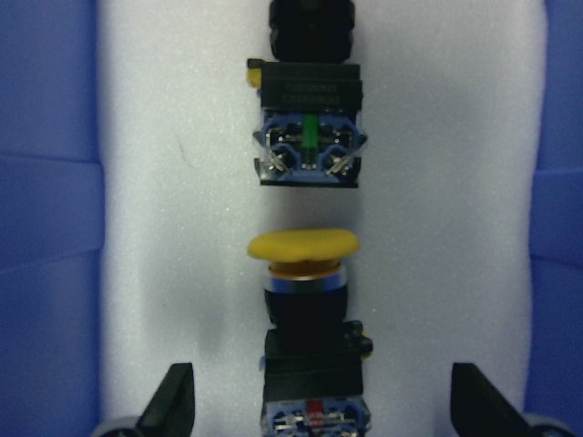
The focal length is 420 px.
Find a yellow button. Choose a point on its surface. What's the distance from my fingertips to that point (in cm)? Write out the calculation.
Where the fingertips would meet: pixel (326, 371), depth ≈ 16.0 cm
Yellow button: pixel (329, 243), depth ≈ 14.7 cm
Forward = object depth − fingertip depth = 14.7 − 16.0 = -1.3 cm
Right of the fingertips ≈ 0.0 cm
Down from the fingertips ≈ -4.9 cm
Straight-line distance = √(forward² + right² + down²) = √((-1.3)² + 0.0² + (-4.9)²) = 5.1 cm
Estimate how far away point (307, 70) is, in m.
0.133
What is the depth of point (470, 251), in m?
0.168
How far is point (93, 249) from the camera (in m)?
0.159
